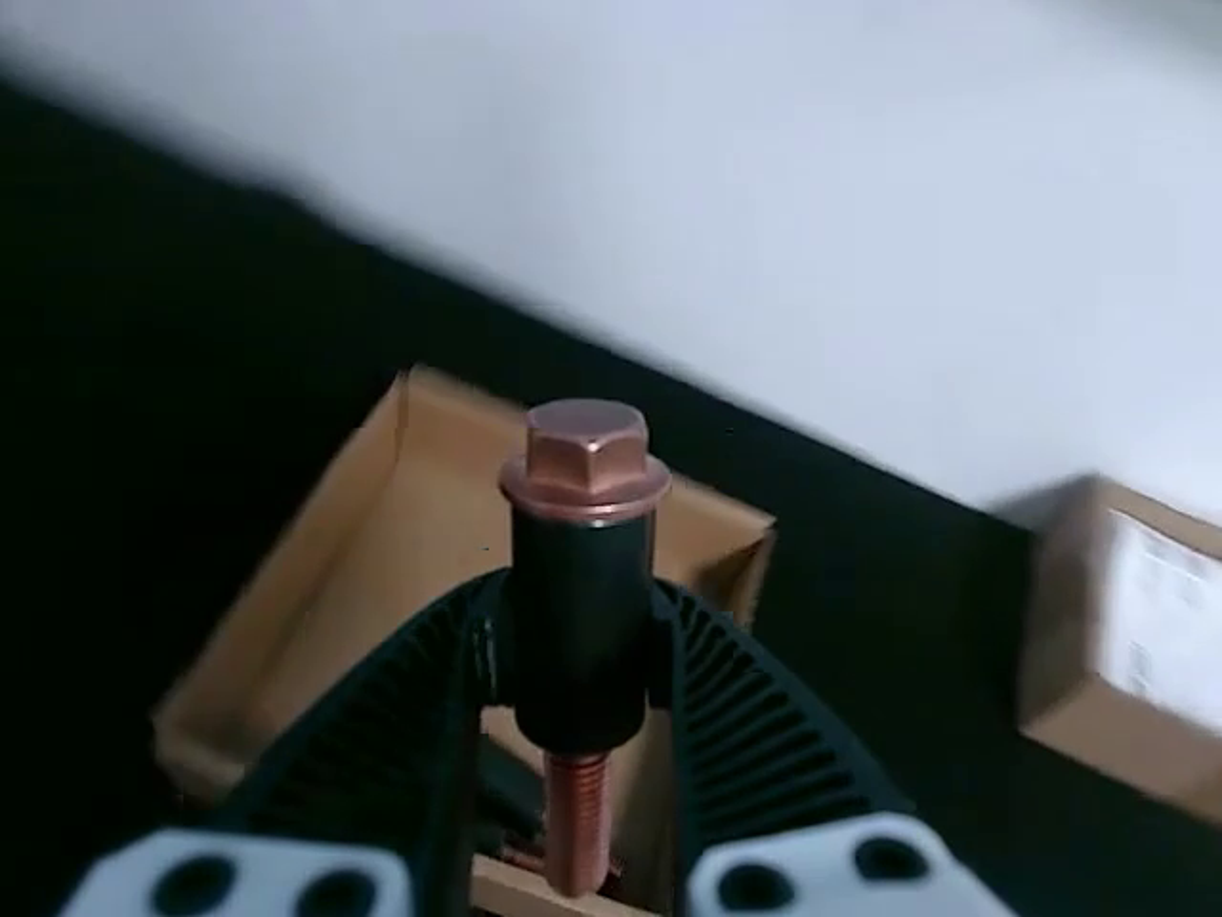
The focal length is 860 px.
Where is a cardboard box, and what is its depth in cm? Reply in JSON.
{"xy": [1093, 702], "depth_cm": 31.5}
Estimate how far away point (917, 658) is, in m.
0.353
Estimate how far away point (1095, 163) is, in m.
0.296
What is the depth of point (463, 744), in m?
0.097
